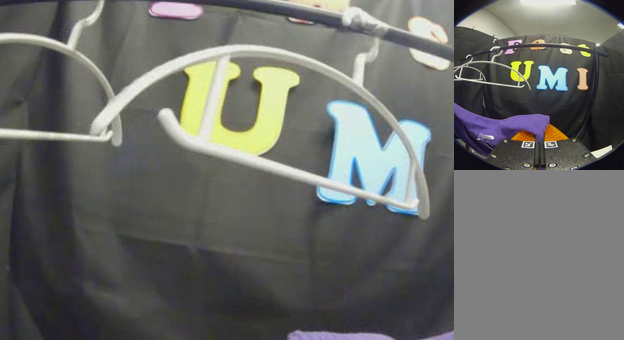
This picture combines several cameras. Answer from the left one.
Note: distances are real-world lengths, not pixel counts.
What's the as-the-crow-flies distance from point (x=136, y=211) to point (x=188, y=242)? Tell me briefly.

About 181 millimetres, straight-line.

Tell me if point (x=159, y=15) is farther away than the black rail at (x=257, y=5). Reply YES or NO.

YES

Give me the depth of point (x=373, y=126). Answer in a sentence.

I'd say 989 millimetres.

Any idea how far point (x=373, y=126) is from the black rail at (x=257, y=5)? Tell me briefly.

Best guess: 790 millimetres.

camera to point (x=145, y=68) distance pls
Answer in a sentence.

Point (x=145, y=68) sits about 1064 millimetres away.

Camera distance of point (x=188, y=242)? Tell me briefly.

929 millimetres from the camera.

